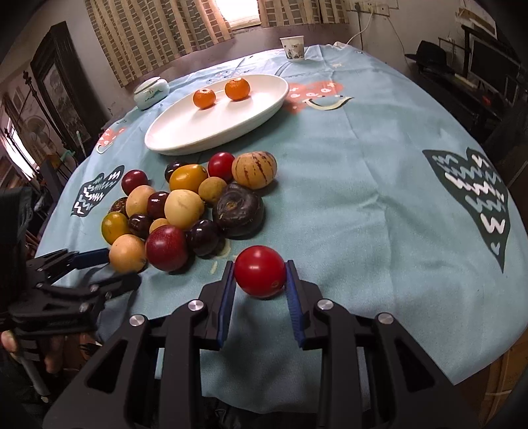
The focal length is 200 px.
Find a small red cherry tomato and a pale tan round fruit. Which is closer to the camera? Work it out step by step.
Small red cherry tomato: pixel (259, 267), depth: about 10.2 cm
Pale tan round fruit: pixel (253, 170), depth: about 16.8 cm
Depths: 10.2 < 16.8
Closer: small red cherry tomato
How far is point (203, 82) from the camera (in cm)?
52.9
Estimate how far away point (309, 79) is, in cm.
33.8
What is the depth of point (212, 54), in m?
0.944
